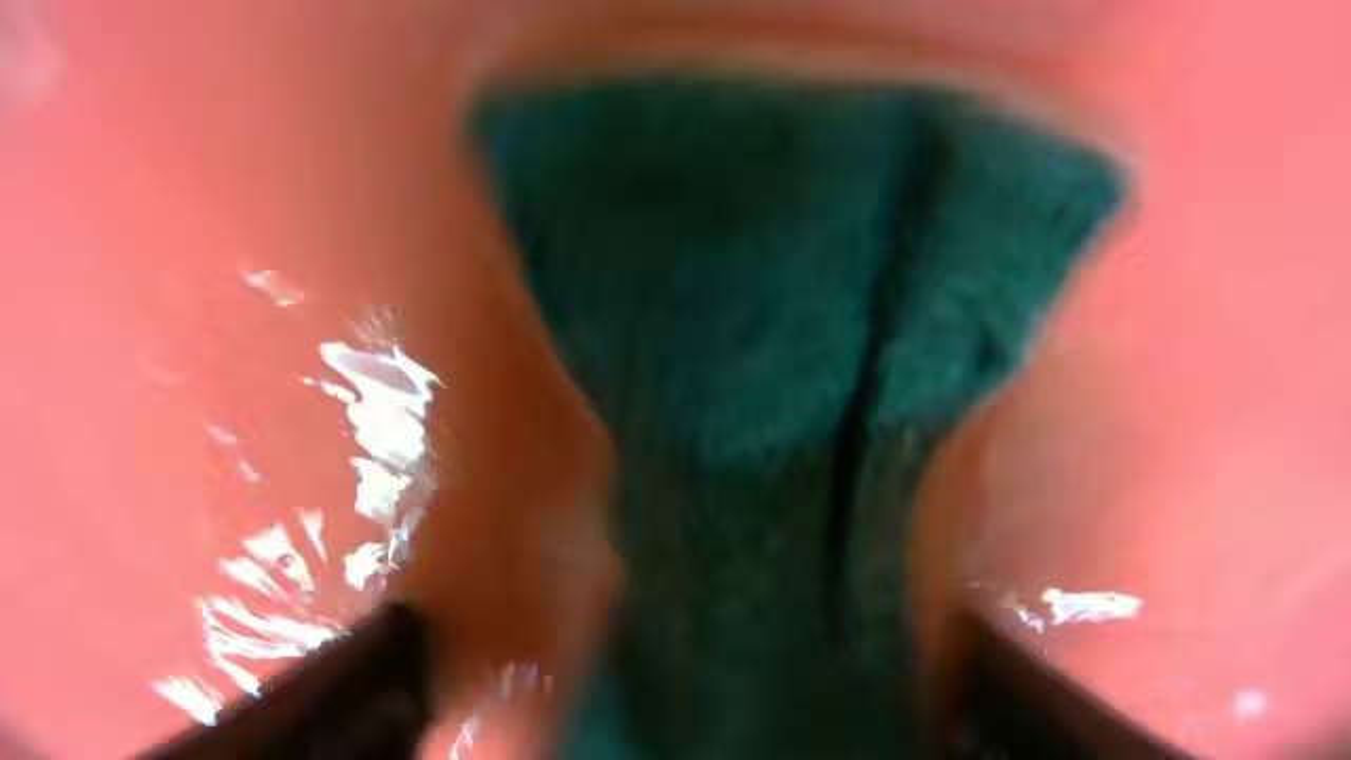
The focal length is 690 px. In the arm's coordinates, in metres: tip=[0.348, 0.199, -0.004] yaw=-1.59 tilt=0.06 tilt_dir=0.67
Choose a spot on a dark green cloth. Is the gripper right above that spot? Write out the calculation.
Dark green cloth: at (782, 317)
Spot straight below the gripper: (670, 624)
Gap right in the picture ≈ 0.011 m
Gap up in the picture ≈ 0.046 m
Picture right, in the arm's axes = (cos(yaw), sin(yaw)) = (cos(-1.59), sin(-1.59)) = (-0.019, -1.000)
Picture up, in the arm's axes = (-sin(yaw), cos(yaw)) = (1.000, -0.019)
Move = gap right × picture right + gap up × picture up = 0.011 × (-0.019, -1.000) + 0.046 × (1.000, -0.019) = (0.046, -0.012) m
Target = tip + move = (0.348, 0.199) + (0.046, -0.012) = (0.394, 0.187) m
Length of the move = √(0.046² + (-0.012)²) = 0.048 m
Lined up (within 0.02 m)? 0.048 ≥ 0.02, so no
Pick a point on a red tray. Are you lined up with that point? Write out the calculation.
Red tray: at (169, 212)
Spot straight below the gripper: (670, 624)
Gap right in the picture ≈ -0.051 m
Gap up in the picture ≈ 0.056 m
Picture right, in the arm's axes = (cos(yaw), sin(yaw)) = (cos(-1.59), sin(-1.59)) = (-0.019, -1.000)
Picture up, in the arm's axes = (-sin(yaw), cos(yaw)) = (1.000, -0.019)
Move = gap right × picture right + gap up × picture up = -0.051 × (-0.019, -1.000) + 0.056 × (1.000, -0.019) = (0.057, 0.050) m
Target = tip + move = (0.348, 0.199) + (0.057, 0.050) = (0.405, 0.249) m
Length of the move = √(0.057² + 0.050²) = 0.076 m
Lined up (within 0.02 m)? 0.076 ≥ 0.02, so no
